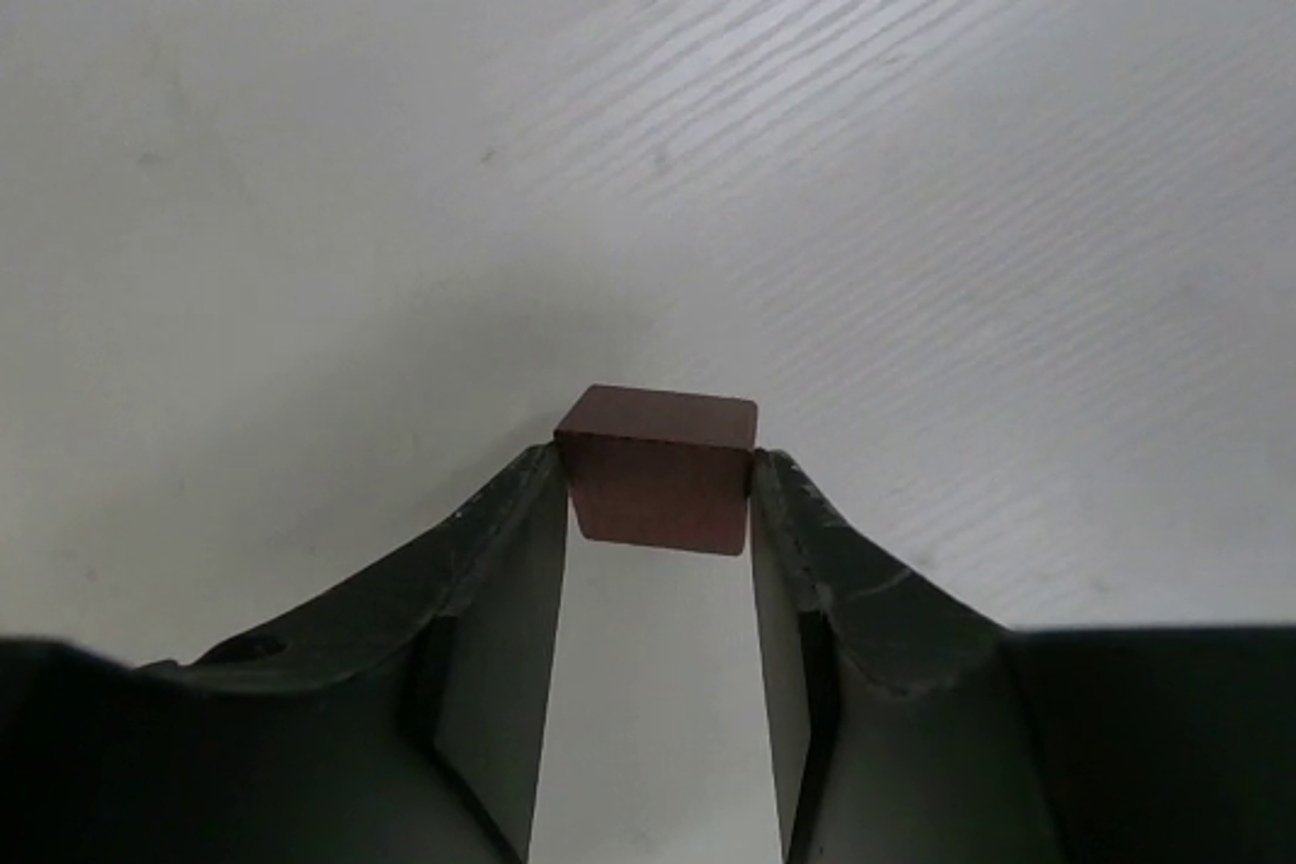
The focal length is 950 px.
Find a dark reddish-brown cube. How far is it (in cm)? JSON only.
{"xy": [661, 462], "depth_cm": 14.7}
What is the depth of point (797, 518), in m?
0.110
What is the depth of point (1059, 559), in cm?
20.7
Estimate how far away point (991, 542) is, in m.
0.205
